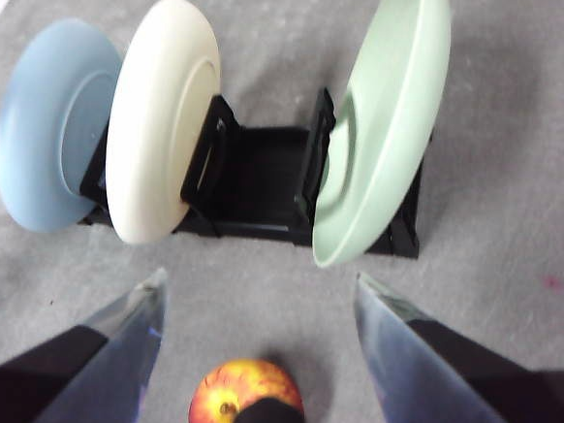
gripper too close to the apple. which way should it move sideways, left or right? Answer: Right
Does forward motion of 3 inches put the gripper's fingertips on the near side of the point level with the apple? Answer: Yes
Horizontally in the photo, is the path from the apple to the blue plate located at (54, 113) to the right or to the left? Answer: Left
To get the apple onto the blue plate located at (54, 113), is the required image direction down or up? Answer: Up
